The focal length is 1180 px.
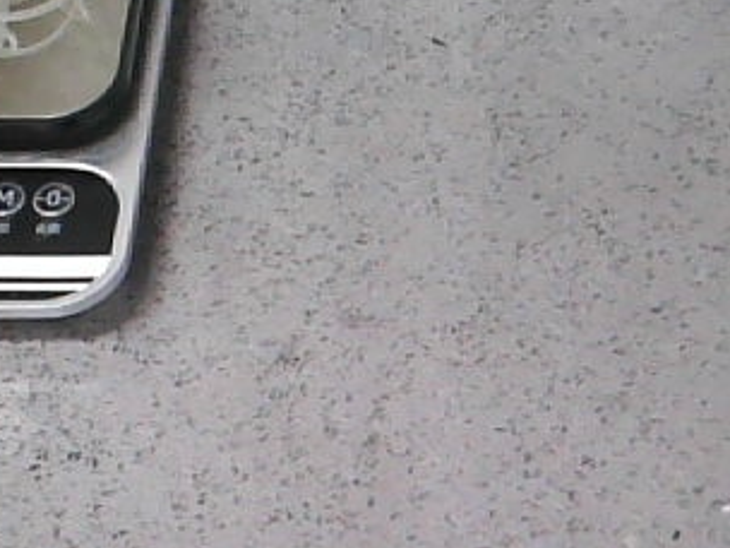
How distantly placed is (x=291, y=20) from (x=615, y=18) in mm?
111

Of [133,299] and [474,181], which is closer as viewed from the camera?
[133,299]

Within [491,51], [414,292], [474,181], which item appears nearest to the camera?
[414,292]

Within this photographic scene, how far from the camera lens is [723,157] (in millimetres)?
370

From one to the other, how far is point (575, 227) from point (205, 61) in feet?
0.458

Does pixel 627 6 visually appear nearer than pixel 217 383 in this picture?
No

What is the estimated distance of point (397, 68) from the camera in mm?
401

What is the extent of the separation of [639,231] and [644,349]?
0.138ft

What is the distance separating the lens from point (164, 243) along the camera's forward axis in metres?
0.358

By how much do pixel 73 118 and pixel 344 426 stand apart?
120 mm

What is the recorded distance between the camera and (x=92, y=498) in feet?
1.008

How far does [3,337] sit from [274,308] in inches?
3.11

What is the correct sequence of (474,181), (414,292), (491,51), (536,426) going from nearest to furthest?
(536,426)
(414,292)
(474,181)
(491,51)

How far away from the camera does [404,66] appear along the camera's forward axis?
401 mm

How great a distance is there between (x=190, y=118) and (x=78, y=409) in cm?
11.2

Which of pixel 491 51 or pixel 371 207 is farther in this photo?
pixel 491 51

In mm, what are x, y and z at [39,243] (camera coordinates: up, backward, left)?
(8, -333, 92)

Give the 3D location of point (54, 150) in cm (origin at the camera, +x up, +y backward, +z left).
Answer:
(3.7, -35.3, 9.2)

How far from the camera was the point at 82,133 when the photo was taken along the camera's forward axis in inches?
13.81

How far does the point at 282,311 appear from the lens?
1.120 ft

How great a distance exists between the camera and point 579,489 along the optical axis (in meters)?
0.304

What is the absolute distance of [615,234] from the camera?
354mm

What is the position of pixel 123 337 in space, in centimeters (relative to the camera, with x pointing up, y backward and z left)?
(-1.8, -33.8, 6.9)
